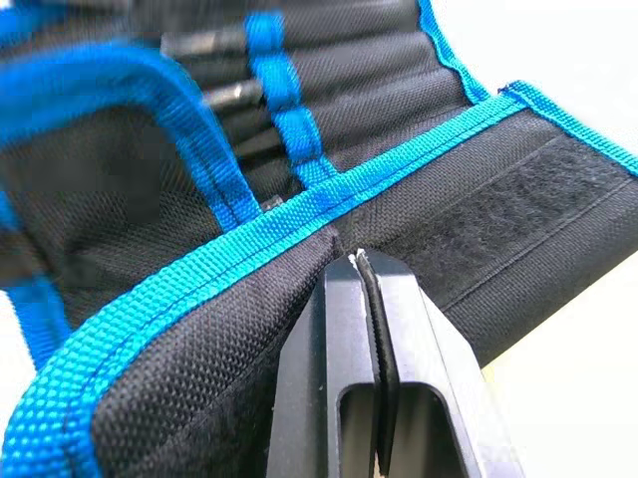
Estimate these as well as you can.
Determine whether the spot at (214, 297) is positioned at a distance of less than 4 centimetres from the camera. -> no
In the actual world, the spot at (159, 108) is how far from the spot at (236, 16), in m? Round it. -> 0.04 metres
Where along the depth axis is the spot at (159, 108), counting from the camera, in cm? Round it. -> 10 centimetres
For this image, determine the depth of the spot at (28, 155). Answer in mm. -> 98 millimetres
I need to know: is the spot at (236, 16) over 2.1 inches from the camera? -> yes
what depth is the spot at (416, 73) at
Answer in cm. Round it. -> 14 centimetres
